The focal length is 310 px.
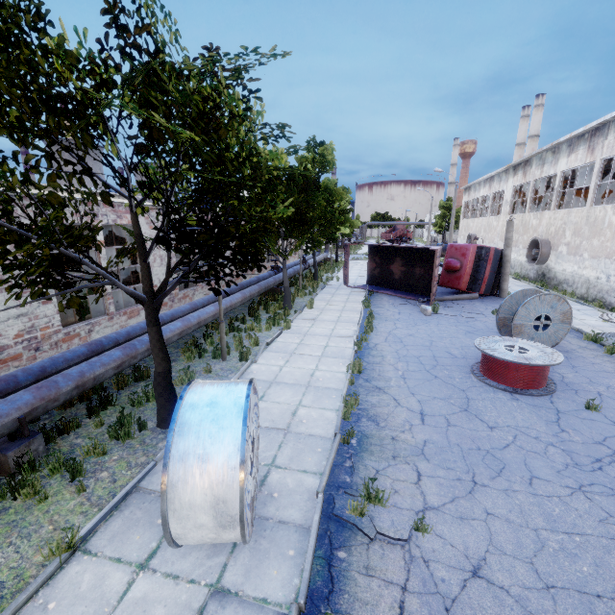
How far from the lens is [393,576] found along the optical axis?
381 cm

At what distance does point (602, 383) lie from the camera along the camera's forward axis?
8.52 metres

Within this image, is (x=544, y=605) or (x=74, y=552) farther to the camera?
(x=74, y=552)

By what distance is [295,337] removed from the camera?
39.5 ft

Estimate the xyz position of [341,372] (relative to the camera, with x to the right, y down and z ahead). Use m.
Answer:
(1.02, 1.93, 9.16)

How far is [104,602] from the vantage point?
3527 mm

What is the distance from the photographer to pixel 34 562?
370 centimetres

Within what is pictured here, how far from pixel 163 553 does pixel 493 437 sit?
6183mm

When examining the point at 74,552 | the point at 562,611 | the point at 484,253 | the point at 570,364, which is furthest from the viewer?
the point at 484,253

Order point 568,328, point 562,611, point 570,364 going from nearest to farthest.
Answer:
point 562,611 → point 570,364 → point 568,328

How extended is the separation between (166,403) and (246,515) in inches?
142

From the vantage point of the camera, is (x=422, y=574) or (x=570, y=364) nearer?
(x=422, y=574)

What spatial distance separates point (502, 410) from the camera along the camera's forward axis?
7.26m

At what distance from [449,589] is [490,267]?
18478 millimetres

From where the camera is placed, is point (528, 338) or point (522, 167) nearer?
point (528, 338)

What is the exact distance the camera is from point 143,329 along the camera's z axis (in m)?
9.42

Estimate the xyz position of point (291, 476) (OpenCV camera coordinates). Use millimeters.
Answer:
(-275, 2924, 5332)

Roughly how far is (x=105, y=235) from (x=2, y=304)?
23.0 ft

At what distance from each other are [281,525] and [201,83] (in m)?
6.70

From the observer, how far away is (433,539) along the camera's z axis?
4.25 m

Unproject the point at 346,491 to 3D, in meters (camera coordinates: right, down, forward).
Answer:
(0.63, 2.97, 4.96)

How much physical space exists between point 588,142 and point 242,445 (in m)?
26.1

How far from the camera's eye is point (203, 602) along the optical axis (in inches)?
137
